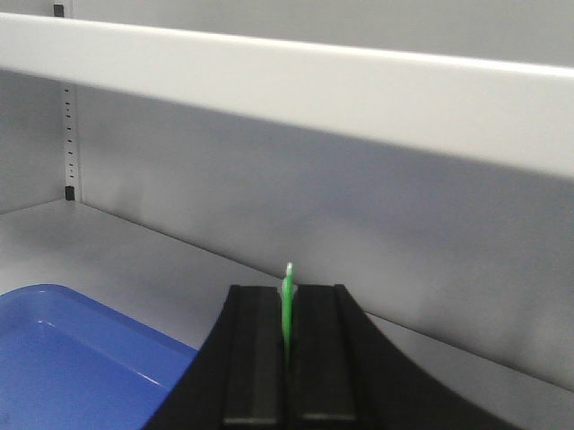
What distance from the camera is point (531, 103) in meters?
0.072

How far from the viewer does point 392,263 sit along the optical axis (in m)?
0.497

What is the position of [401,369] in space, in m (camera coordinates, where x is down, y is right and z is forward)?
(0.029, 0.020, 0.077)

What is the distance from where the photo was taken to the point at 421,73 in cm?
7.9

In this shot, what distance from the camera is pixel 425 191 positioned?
45.9 cm

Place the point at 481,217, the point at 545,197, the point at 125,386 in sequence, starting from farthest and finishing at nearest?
the point at 481,217
the point at 545,197
the point at 125,386

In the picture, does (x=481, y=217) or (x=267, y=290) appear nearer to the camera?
(x=267, y=290)

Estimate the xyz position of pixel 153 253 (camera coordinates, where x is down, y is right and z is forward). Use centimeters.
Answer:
(7.1, -17.8, 59.8)

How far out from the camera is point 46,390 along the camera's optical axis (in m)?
0.355

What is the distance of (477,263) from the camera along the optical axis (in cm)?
45.0

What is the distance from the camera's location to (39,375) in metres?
0.368

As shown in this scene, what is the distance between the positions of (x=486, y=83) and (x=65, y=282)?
53.2cm

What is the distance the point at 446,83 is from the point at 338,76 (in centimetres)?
2.0

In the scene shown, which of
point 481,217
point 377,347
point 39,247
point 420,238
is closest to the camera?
point 377,347

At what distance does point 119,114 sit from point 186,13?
0.185 metres

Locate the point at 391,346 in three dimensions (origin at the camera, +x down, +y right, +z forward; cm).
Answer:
(2.8, 2.0, 8.6)

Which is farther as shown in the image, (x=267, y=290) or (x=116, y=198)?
(x=116, y=198)

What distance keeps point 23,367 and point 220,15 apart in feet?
1.404

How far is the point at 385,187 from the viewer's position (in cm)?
48.0

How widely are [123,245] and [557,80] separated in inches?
23.98

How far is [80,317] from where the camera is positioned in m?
0.415

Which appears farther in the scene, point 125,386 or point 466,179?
point 466,179
